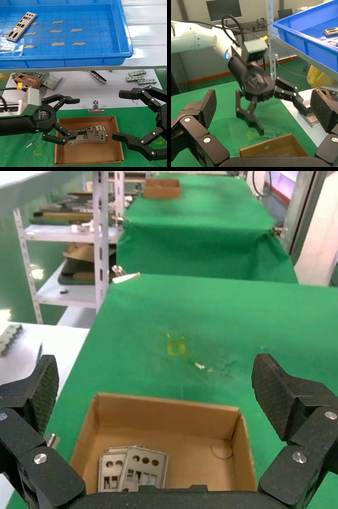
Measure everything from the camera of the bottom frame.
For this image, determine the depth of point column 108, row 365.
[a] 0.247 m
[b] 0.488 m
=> b
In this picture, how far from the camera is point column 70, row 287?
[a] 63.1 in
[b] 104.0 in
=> a
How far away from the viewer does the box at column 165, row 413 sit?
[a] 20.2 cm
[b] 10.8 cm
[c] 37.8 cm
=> c
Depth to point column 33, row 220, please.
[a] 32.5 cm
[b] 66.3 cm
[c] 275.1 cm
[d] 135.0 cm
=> d
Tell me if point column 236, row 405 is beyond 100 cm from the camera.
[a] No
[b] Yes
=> a
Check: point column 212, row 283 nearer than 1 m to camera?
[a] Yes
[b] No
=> a
